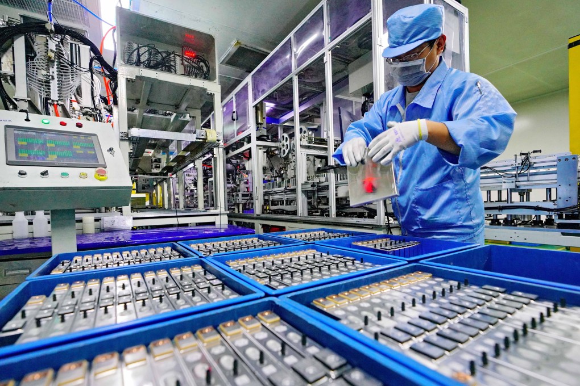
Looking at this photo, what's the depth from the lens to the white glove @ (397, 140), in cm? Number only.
100.1

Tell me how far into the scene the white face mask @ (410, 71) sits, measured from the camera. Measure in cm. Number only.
114.4

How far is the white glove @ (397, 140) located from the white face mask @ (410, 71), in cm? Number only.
31.0

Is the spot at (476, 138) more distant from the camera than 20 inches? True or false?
true

